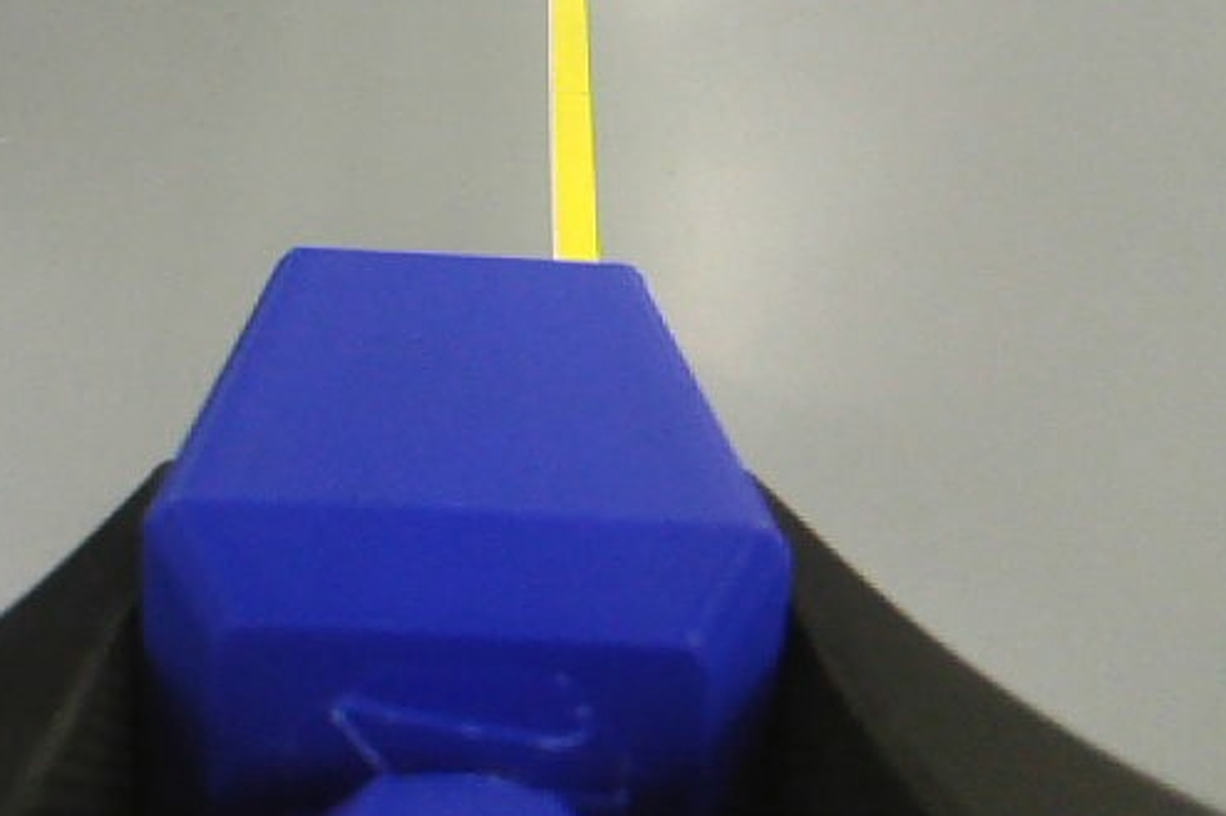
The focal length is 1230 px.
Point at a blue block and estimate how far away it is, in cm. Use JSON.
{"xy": [465, 532], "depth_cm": 9.7}
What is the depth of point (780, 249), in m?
1.522
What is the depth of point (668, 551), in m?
0.097
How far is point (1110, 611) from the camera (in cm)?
121.0
